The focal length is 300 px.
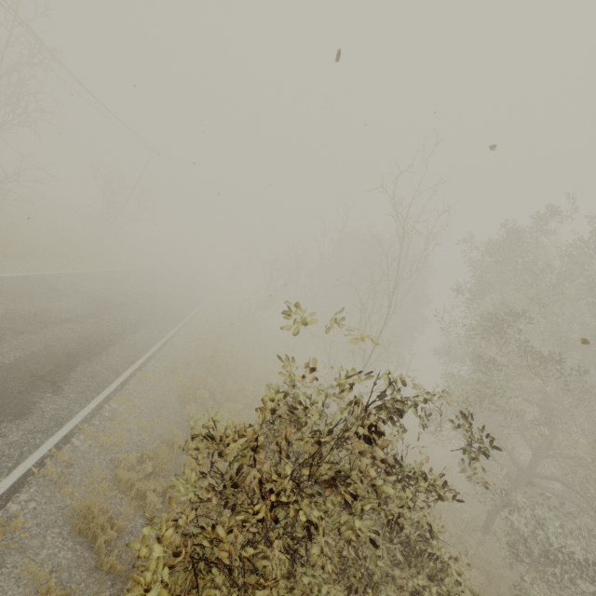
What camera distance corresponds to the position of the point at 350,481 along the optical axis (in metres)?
3.30

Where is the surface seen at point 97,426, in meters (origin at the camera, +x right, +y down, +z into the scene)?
(-5.41, 3.48, 8.04)

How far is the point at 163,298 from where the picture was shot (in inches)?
922

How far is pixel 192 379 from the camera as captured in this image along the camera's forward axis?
13781 millimetres

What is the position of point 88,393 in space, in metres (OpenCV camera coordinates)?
(-6.33, 2.89, 9.02)

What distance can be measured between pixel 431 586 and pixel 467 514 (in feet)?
39.0

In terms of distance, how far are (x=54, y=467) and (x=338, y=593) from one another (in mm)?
6464

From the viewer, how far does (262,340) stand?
2864 centimetres

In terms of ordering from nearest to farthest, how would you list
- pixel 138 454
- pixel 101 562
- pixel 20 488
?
1. pixel 101 562
2. pixel 20 488
3. pixel 138 454

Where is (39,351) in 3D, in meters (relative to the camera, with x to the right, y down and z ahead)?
(-8.25, 1.71, 9.51)

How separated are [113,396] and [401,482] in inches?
354

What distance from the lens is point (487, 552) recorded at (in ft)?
40.6

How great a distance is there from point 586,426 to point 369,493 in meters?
15.5

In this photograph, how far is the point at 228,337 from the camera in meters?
23.1

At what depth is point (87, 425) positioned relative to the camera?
26.4 feet

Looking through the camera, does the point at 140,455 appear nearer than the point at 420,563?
No

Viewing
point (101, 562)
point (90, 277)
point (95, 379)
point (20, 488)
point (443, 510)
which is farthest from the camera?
point (90, 277)

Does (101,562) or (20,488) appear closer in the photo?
(101,562)

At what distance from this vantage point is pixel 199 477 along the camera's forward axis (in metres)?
3.45

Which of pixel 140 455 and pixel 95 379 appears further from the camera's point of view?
pixel 95 379

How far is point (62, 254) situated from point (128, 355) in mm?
13461

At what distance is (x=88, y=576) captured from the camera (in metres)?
5.07
